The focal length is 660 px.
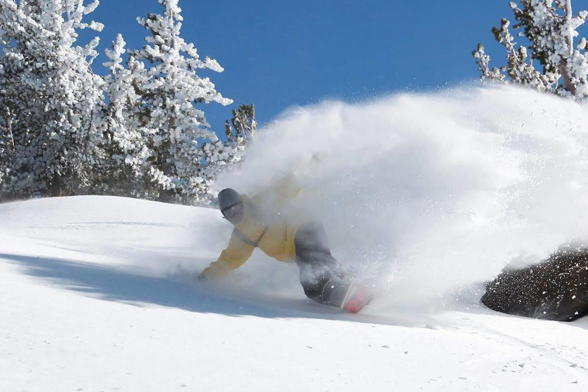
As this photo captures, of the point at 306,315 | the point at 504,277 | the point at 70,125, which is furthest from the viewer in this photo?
the point at 70,125

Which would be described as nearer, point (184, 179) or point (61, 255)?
point (61, 255)

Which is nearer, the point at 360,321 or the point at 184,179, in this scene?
the point at 360,321

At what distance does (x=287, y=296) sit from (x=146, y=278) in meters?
1.33

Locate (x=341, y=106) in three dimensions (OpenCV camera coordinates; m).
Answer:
(0.48, -0.91, 6.88)

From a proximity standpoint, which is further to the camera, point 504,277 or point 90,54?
point 90,54

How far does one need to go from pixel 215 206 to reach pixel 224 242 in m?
15.9

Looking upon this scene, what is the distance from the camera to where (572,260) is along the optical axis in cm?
814

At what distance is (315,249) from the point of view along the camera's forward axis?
574 centimetres

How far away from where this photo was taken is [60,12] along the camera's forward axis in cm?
2738

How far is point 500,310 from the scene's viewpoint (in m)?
7.88

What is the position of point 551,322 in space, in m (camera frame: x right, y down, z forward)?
(2.65, 1.30, 6.76)

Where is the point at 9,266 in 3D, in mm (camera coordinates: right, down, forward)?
(-2390, 599, 5474)

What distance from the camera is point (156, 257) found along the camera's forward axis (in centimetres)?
764

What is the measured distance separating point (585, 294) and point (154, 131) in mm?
21591

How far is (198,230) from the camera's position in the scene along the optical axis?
27.2 ft

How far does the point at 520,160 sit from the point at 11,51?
2353 cm

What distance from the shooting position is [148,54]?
91.0 ft

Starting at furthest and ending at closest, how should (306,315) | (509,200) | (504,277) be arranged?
(504,277) → (509,200) → (306,315)

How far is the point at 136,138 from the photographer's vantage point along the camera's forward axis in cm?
2640

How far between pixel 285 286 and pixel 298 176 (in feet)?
3.99

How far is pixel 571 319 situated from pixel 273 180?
445 centimetres

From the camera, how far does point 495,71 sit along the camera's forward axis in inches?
870
